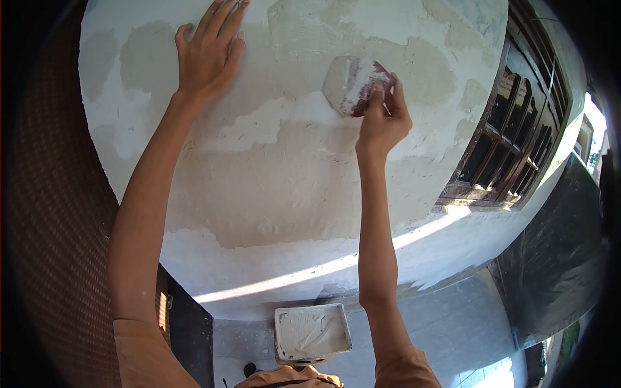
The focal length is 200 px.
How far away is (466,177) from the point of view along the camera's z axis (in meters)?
0.530

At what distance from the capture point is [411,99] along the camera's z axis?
11.55 inches

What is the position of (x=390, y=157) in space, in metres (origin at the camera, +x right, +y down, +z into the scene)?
(0.170, -0.087, 0.389)

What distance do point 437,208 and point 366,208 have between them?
42.9 cm

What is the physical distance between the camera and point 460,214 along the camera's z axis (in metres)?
0.590

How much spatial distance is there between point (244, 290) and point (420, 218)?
0.767 m

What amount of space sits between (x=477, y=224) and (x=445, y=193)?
40.9 centimetres

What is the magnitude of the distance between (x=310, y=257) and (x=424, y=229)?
0.406m

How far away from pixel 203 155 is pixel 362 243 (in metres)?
0.322

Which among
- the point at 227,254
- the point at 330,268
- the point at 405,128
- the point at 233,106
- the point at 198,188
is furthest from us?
the point at 330,268

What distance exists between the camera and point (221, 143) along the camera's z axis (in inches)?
12.37

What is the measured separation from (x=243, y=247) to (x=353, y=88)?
495mm

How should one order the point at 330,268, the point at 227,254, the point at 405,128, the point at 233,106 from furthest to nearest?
the point at 330,268
the point at 227,254
the point at 233,106
the point at 405,128

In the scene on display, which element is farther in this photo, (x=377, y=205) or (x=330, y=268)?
(x=330, y=268)

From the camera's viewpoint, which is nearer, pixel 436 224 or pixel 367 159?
pixel 367 159

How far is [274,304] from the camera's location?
3.249ft

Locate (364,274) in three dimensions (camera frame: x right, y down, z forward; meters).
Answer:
(0.091, 0.127, 0.306)

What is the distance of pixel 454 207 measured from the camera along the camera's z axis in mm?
581

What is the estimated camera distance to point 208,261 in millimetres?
584

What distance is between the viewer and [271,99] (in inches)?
10.89

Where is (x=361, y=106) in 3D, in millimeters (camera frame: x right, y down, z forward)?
(80, -144, 279)

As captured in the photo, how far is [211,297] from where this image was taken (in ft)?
2.745

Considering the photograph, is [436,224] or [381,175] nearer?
[381,175]
